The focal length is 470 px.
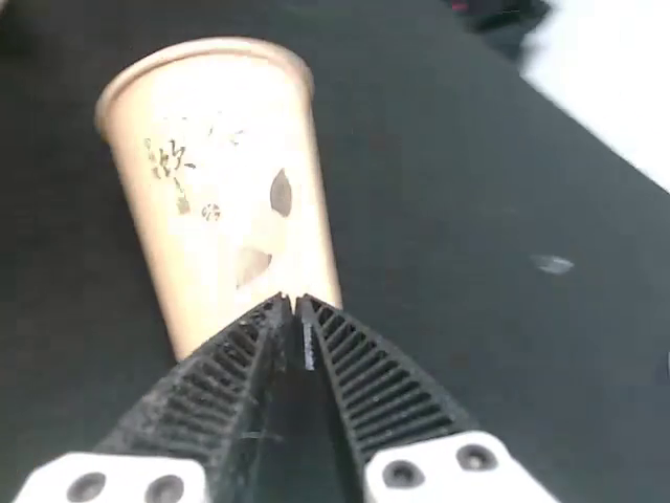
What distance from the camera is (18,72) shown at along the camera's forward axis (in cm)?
17.8

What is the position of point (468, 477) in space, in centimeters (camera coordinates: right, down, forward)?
(2.2, 3.7, 7.6)

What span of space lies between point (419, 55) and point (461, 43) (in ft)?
0.15

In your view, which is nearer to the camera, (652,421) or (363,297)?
(363,297)

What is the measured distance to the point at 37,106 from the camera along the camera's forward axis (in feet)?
0.58

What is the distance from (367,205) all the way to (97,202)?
11.9 cm

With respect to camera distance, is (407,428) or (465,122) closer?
(407,428)

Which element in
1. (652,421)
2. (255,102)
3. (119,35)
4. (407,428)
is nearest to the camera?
(407,428)

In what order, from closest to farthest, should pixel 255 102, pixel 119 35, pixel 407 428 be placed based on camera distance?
pixel 407 428 < pixel 255 102 < pixel 119 35

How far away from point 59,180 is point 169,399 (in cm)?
11.3

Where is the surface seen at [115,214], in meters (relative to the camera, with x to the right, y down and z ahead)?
(-0.078, -0.011, 0.174)

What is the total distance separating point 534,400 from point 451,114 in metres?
0.17

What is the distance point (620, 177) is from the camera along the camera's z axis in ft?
1.16

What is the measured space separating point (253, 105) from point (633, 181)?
33.1cm

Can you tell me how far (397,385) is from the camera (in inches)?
3.87

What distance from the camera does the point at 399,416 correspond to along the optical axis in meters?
0.09

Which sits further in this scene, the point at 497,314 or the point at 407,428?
the point at 497,314

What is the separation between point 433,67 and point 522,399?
0.665ft

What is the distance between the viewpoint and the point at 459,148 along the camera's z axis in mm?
283

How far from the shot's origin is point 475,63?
0.33 meters

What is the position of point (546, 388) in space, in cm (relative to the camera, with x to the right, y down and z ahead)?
(10.9, 7.2, 23.9)

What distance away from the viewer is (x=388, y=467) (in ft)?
0.25

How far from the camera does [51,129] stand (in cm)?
17.5
